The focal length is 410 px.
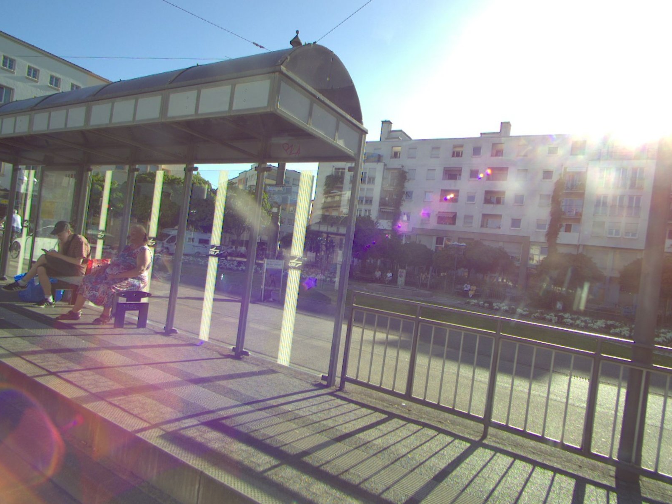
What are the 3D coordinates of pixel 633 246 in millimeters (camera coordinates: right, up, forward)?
(30499, 518, 42000)

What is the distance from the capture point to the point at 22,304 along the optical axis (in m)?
6.05

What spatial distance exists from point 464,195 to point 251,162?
166 feet

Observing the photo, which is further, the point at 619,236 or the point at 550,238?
the point at 550,238

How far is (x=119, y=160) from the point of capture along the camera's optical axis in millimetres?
6084

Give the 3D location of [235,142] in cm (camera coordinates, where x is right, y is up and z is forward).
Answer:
(-122, 129, 512)

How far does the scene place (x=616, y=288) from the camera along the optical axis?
147ft

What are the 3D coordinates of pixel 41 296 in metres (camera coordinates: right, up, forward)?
(-4.41, -0.65, 6.29)

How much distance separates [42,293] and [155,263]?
6.44ft

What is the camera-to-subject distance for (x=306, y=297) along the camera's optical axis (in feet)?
50.0

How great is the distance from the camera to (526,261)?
47.9 m

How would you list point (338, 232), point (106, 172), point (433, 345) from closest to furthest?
point (106, 172), point (433, 345), point (338, 232)

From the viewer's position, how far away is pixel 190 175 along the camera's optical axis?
18.3 ft

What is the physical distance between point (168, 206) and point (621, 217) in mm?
47182

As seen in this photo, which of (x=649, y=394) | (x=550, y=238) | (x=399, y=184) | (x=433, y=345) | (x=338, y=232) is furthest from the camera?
(x=399, y=184)

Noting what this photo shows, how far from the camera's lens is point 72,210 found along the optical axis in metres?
6.86

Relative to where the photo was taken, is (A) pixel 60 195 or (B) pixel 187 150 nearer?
(B) pixel 187 150

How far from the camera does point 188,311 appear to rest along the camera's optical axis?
834 cm

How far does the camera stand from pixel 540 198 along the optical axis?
47698 mm

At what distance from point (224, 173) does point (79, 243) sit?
2.67 m

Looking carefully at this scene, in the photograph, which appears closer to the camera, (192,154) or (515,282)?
(192,154)

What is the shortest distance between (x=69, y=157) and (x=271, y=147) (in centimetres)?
468

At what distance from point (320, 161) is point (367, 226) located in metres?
34.0
